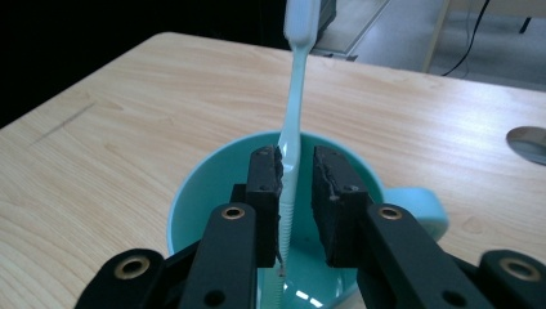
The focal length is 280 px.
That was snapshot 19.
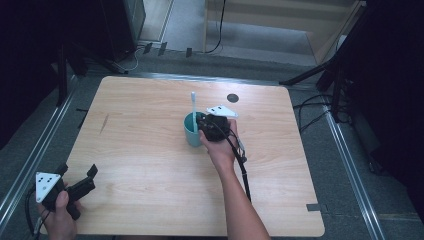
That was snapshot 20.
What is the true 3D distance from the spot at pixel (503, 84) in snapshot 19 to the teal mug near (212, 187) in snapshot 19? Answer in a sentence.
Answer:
It comes to 160.4 cm.
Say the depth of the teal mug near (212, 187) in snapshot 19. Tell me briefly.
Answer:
Roughly 14.3 cm from the viewpoint.
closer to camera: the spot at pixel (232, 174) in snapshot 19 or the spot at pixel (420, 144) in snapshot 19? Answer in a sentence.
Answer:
The spot at pixel (232, 174) in snapshot 19 is closer.
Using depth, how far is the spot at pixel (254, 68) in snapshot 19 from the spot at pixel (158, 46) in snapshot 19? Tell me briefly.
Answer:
Approximately 19.1 cm.
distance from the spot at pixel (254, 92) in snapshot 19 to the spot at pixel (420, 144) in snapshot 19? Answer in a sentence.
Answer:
It's about 19.1 cm.
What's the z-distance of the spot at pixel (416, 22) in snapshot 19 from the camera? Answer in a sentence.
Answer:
It's 177.7 cm away.
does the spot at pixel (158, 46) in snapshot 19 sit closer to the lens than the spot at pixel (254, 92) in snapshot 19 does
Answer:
nope
